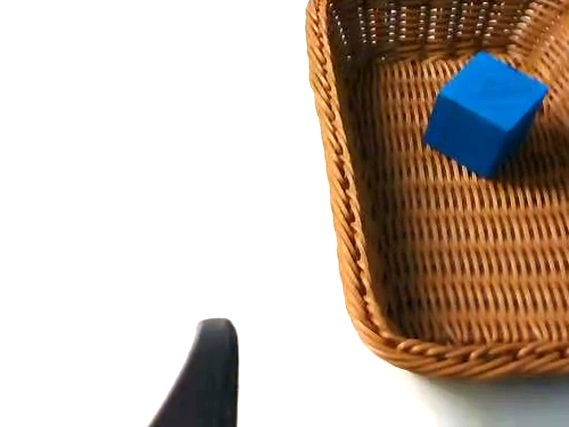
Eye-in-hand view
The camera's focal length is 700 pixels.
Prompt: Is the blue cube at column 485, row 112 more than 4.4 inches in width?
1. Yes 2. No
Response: 2. No

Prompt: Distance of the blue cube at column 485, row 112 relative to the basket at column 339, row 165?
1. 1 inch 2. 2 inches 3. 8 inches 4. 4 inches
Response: 4. 4 inches

